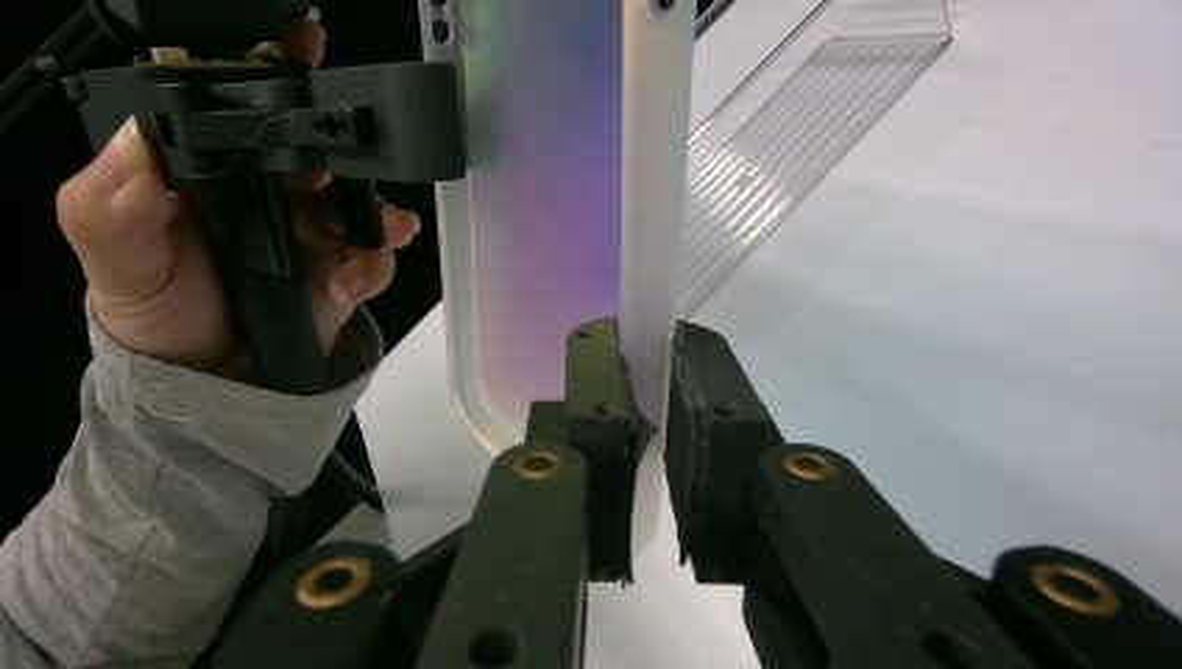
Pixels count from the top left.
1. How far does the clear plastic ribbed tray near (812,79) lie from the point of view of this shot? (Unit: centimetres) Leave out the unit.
38.1
